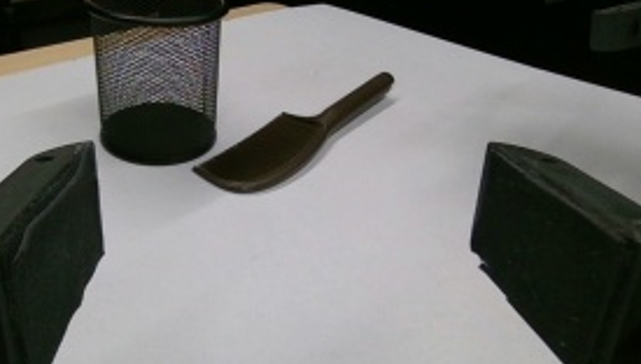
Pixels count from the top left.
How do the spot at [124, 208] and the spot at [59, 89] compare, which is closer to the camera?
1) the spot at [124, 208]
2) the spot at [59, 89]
1
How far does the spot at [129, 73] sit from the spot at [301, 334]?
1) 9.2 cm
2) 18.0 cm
2
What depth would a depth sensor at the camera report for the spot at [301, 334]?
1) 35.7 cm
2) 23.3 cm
2
